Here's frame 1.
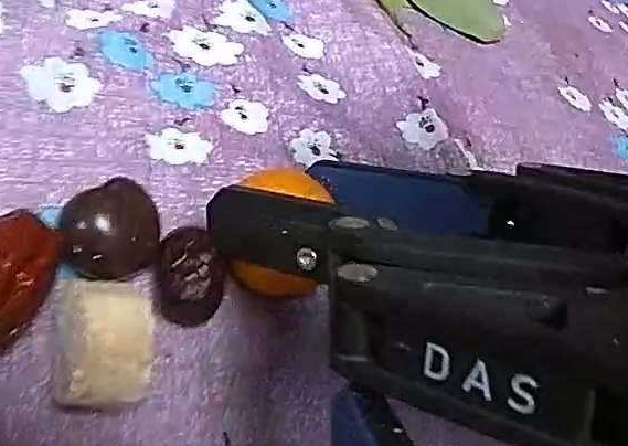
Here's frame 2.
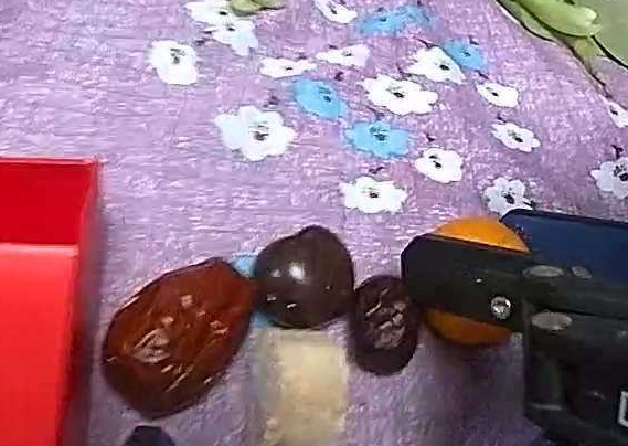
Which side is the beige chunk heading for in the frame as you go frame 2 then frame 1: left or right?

left

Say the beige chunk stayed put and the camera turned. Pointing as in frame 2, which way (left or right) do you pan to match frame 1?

right

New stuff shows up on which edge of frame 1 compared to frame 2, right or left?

right

